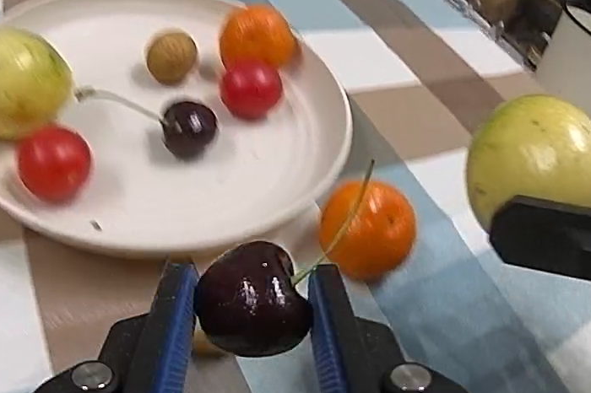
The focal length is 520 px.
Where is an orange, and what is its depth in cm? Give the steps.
Position in the image: (253, 31)
Edge pixels: (220, 35), (295, 37)
Span in the image = sqrt((295 - 220)^2 + (37 - 35)^2) = 75 px
True span ≈ 4.2 cm
Distance from the camera = focal length * true span / span in the image = 520 * 4.2 / 75 = 29.1 cm
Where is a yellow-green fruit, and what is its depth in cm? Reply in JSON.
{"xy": [13, 84], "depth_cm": 20.5}
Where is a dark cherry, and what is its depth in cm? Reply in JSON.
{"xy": [248, 305], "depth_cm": 11.3}
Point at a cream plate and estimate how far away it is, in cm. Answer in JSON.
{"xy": [145, 202], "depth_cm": 22.4}
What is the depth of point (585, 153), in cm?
13.3
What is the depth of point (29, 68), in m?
0.21
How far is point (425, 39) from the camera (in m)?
0.40
